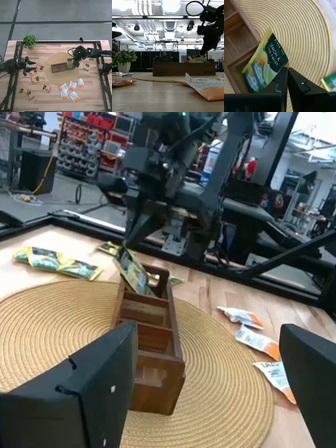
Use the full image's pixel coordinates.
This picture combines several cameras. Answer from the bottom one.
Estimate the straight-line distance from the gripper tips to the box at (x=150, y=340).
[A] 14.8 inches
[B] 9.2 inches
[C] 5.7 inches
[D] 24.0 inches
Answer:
[B]
